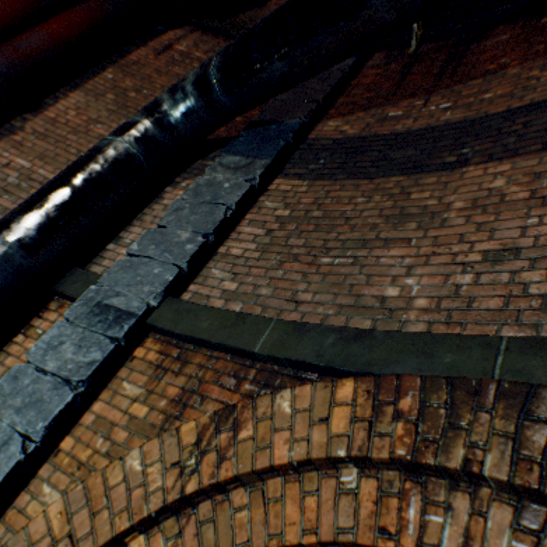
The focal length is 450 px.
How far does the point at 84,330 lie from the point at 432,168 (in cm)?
298

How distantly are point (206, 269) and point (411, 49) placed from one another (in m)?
4.06

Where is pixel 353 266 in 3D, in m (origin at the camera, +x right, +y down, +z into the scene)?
(0.56, -0.05, 3.13)

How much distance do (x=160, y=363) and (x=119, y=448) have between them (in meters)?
0.61

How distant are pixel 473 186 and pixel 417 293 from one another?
40.7 inches

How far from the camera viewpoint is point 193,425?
2507mm

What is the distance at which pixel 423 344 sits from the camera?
221 cm

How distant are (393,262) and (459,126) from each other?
1.72 m

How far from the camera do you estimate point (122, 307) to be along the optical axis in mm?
3440

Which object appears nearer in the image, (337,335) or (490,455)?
(490,455)

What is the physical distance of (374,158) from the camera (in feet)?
13.5

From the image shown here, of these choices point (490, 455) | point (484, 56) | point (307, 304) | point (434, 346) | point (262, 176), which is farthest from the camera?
point (484, 56)

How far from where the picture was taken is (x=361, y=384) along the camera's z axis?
86.4 inches

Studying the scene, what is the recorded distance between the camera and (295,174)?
4438 millimetres

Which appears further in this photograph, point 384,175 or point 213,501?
point 384,175

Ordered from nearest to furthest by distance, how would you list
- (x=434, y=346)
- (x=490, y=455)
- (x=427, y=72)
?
(x=490, y=455) → (x=434, y=346) → (x=427, y=72)

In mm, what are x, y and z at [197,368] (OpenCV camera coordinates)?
(-503, 632, 3029)

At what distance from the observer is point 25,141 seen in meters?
5.40

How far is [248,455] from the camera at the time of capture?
7.36 ft

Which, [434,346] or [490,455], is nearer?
[490,455]

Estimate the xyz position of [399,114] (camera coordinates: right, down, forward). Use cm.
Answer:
(131, -166, 458)

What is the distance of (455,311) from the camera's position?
2.40 meters

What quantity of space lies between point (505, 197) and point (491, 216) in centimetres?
18
